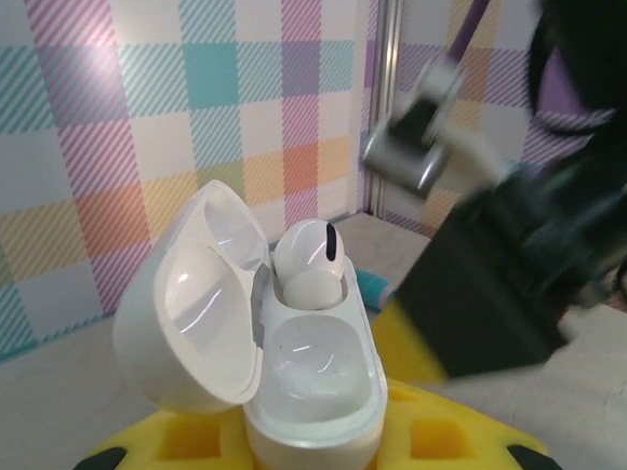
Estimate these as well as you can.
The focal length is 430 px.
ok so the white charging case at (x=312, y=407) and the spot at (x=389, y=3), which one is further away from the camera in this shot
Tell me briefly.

Looks like the spot at (x=389, y=3).

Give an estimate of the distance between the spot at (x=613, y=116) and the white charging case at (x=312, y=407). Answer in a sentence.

I'd say 8.1 inches.

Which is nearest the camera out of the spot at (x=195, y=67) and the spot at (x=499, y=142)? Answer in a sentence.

It looks like the spot at (x=195, y=67) is nearer.

